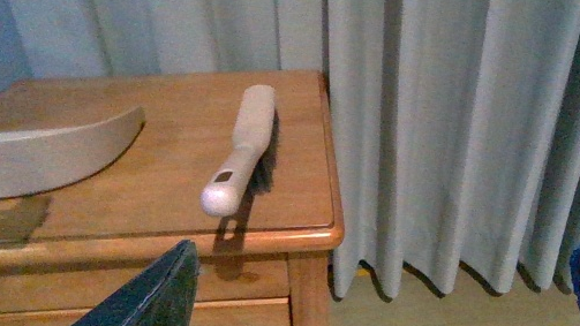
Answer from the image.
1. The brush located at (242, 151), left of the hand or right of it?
Left, I think.
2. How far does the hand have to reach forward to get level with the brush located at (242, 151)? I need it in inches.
10.6 inches along the approach axis.
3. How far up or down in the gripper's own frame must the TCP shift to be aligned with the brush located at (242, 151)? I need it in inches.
You'd move 5.0 inches down.
